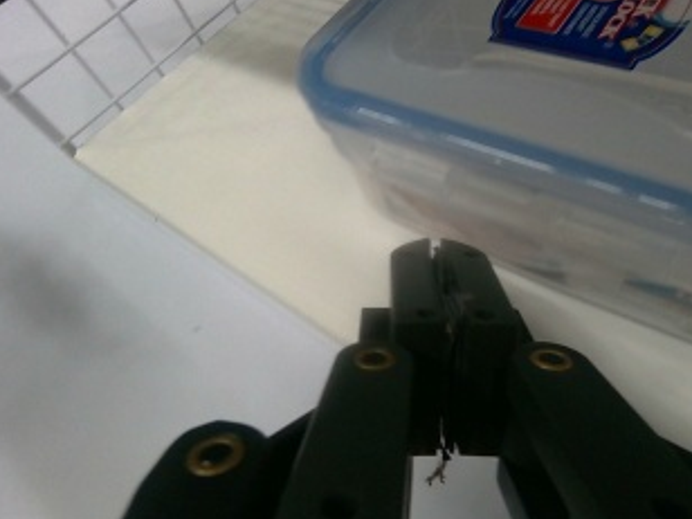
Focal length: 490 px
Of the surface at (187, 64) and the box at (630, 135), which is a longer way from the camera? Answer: the surface at (187, 64)
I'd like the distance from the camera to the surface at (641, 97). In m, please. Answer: about 0.084 metres
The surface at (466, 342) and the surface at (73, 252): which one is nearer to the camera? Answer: the surface at (466, 342)
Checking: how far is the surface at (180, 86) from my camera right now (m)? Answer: about 0.227 metres
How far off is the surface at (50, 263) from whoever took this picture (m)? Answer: about 0.205 metres
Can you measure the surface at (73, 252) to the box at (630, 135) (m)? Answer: about 0.203 metres
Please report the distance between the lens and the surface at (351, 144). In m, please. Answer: about 0.114 metres
